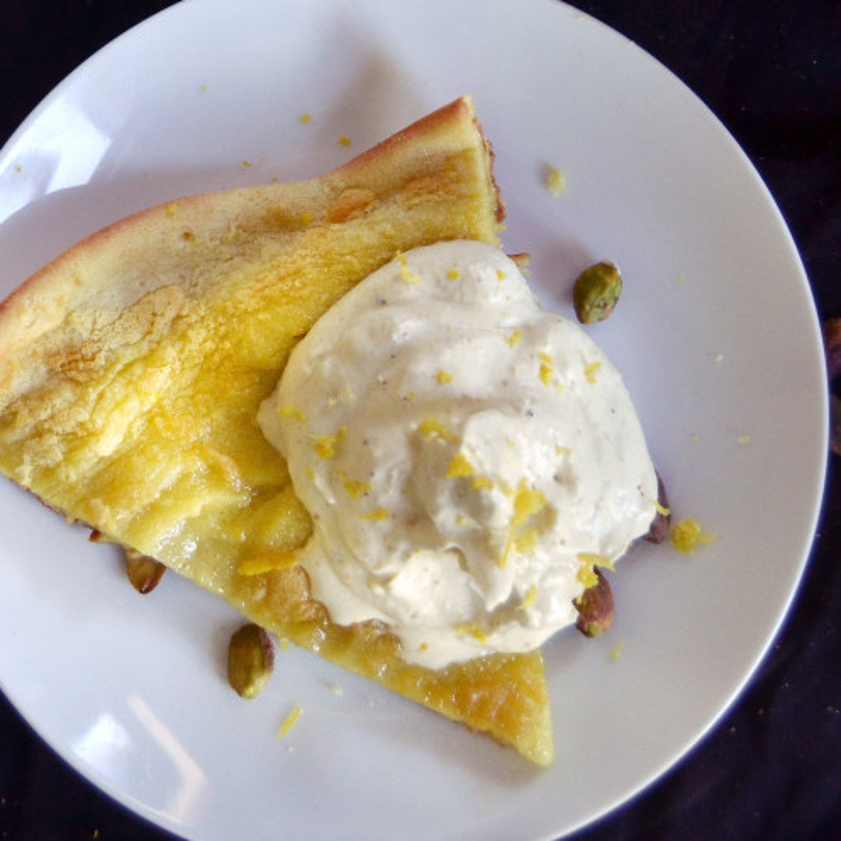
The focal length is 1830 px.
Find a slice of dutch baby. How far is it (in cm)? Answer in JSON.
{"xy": [199, 378], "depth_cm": 38.2}
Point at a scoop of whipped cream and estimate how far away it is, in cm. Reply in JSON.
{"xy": [458, 456], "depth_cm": 35.8}
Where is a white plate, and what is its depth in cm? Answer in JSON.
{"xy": [662, 338], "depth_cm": 40.0}
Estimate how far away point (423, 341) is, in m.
0.37
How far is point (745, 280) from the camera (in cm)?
39.7
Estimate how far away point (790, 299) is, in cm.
39.5
